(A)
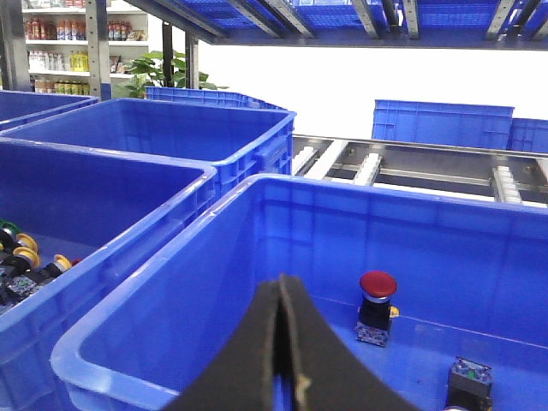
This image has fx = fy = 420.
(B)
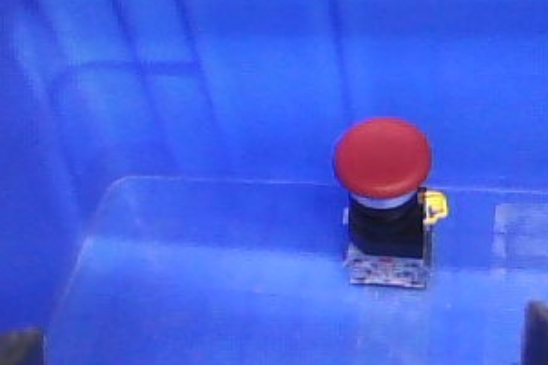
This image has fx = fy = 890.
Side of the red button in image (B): right.
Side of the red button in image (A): right.
